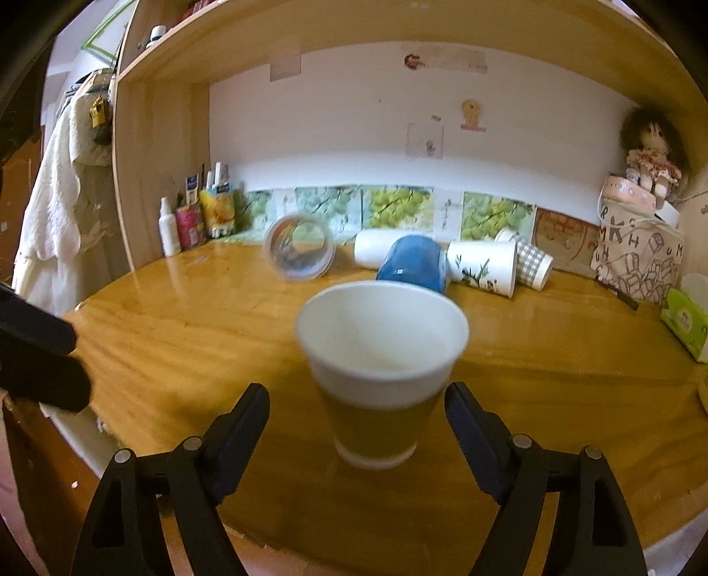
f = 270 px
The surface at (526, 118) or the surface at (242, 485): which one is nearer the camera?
surface at (242, 485)
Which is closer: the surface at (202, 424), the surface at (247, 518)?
surface at (247, 518)
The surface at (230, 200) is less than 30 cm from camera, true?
nope
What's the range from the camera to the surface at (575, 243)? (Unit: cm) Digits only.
42.6
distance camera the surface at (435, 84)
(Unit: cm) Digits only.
36.9
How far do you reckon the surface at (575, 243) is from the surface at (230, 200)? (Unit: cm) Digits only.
78.2
